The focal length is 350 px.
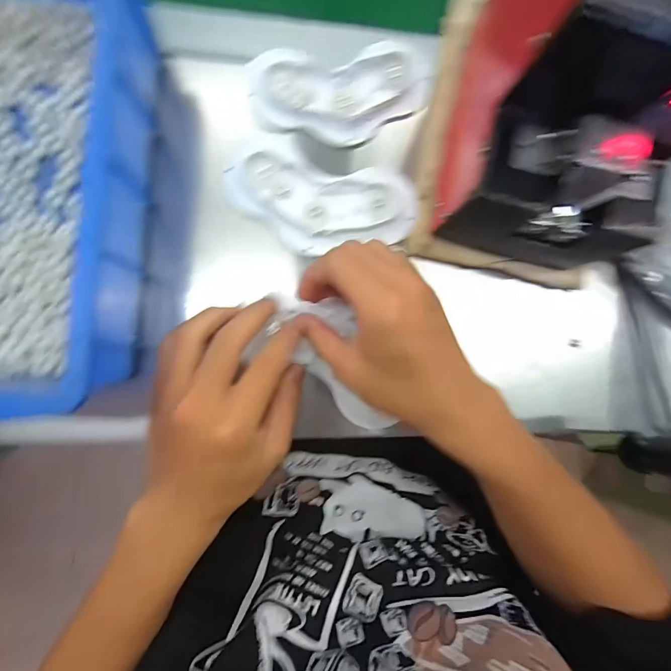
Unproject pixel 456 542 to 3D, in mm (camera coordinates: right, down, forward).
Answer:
(105, 180, 307)

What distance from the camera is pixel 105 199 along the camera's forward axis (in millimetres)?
209

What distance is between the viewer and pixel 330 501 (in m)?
0.302

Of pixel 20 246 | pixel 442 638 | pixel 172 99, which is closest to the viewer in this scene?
pixel 442 638

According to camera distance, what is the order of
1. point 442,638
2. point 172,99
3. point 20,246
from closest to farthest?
1. point 442,638
2. point 20,246
3. point 172,99

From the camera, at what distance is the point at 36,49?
251 millimetres

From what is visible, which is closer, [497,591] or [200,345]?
[200,345]

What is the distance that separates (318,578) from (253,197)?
0.286 m

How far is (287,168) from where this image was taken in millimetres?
274

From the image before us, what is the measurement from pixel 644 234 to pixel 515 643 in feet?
0.869

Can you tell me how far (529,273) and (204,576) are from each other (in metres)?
0.354

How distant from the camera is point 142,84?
24.7 centimetres

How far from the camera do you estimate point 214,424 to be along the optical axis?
201 mm

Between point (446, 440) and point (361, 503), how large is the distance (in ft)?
0.398

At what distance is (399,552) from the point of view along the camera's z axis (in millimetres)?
276

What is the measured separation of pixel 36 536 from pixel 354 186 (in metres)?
1.730

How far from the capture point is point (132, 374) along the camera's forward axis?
260mm

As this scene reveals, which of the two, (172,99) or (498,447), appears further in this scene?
(172,99)

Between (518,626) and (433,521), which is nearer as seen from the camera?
(518,626)

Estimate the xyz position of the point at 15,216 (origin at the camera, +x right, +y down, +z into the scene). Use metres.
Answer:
(-0.229, -0.085, 0.253)

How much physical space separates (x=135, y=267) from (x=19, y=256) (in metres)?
0.080

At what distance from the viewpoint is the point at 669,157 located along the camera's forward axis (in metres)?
0.227

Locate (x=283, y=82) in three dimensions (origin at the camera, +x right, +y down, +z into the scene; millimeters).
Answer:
(-41, -202, 283)
